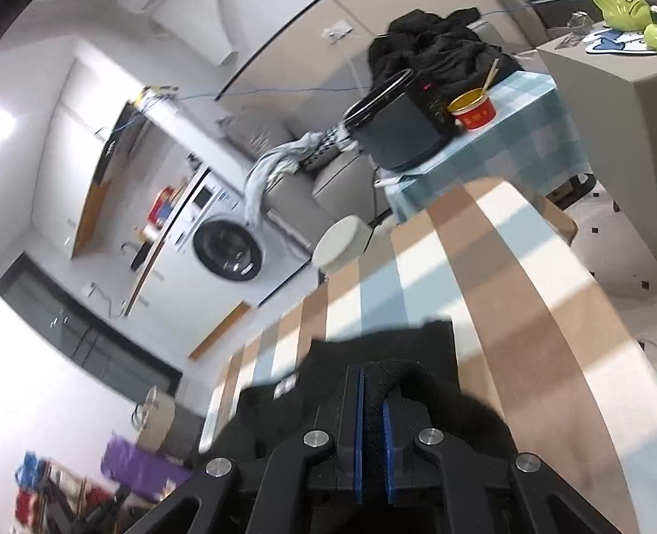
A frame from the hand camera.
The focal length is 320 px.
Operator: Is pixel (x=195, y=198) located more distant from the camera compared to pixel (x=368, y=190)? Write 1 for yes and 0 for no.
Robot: 1
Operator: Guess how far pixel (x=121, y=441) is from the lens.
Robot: Roughly 1.17 m.
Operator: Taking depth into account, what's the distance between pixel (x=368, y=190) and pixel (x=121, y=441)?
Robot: About 1.78 m.
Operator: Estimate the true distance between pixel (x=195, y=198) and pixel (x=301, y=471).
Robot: About 1.90 m.
